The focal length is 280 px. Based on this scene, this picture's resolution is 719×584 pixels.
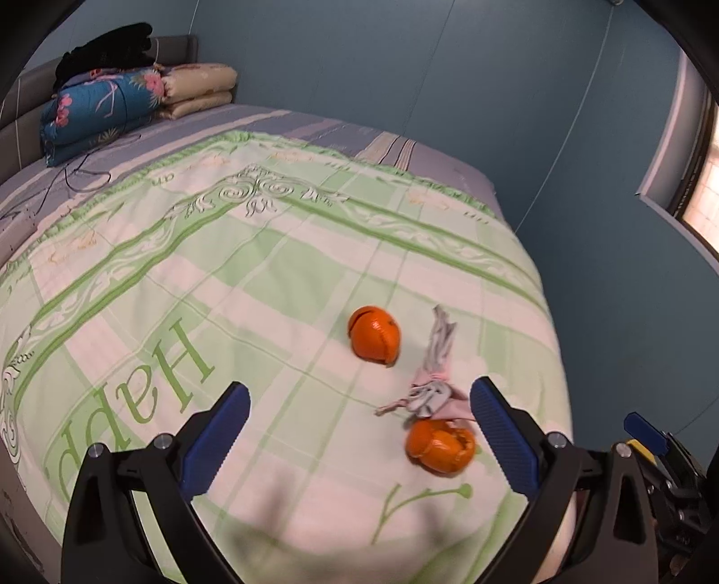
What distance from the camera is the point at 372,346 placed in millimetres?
274

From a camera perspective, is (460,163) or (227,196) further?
(460,163)

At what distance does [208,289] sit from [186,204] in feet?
0.739

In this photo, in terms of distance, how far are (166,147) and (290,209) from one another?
2.366ft

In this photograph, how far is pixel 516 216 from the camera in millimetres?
1448

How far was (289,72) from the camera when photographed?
122.0 centimetres

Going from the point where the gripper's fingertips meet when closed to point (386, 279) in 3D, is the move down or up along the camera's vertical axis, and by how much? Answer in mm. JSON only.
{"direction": "up", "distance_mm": 70}

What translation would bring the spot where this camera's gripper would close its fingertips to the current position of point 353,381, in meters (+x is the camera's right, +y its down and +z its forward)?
(-0.006, 0.038, 0.128)

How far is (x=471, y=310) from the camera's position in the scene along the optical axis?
0.359 meters

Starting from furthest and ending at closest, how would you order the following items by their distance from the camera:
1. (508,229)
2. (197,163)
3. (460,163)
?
(460,163) → (508,229) → (197,163)

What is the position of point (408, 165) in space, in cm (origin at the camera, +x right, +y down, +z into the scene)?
(18.1, -51.2, 91.5)

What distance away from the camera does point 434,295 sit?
0.371 m

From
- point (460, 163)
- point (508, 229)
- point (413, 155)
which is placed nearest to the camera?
point (508, 229)

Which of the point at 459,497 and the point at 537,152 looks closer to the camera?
the point at 459,497

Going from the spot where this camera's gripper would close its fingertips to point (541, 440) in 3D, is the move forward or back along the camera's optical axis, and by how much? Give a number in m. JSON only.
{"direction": "back", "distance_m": 0.065}

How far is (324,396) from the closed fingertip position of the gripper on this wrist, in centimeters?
12.2

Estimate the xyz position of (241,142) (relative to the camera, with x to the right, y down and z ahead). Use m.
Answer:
(-0.342, -0.473, 0.648)

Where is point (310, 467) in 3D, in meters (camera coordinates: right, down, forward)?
(-0.038, 0.127, 0.186)

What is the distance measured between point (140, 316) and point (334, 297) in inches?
9.27

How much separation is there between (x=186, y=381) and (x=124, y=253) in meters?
0.249

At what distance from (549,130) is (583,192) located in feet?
1.689

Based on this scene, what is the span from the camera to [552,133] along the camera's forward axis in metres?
1.033

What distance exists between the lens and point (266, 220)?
40.7 cm

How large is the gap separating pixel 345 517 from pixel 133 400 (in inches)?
8.12

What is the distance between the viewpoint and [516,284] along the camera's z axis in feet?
1.396

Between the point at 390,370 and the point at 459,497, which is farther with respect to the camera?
the point at 390,370

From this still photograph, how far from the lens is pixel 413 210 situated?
1.731 ft
